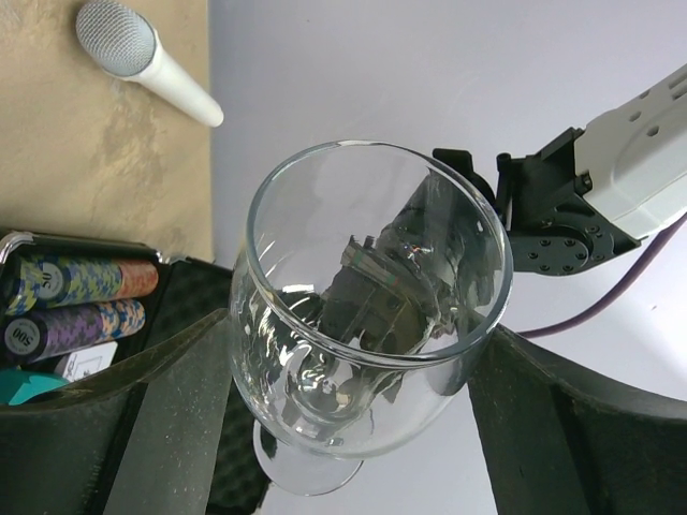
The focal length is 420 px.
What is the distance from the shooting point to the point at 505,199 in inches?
11.11

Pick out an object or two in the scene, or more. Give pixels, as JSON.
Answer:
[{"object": "bowl", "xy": [365, 323]}]

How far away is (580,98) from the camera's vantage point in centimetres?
46.2

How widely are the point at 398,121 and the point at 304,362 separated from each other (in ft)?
1.55

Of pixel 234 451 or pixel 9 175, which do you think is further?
pixel 234 451

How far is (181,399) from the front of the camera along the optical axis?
98 mm

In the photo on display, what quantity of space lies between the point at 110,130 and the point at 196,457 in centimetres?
34.7

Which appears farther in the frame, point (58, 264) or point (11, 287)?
point (58, 264)

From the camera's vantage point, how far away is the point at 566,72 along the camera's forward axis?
44.9 cm

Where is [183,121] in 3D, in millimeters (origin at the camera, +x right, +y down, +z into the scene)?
(-190, -160, 472)

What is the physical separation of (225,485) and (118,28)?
19.84 inches

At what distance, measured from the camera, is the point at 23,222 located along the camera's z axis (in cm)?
30.6

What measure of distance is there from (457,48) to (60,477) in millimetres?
506

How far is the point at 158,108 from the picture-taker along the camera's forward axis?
16.47 inches

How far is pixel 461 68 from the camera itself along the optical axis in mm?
472

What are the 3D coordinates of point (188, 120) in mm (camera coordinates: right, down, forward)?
(-188, -165, 482)

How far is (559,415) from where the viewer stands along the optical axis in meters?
0.08

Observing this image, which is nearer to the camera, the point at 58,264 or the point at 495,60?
the point at 58,264
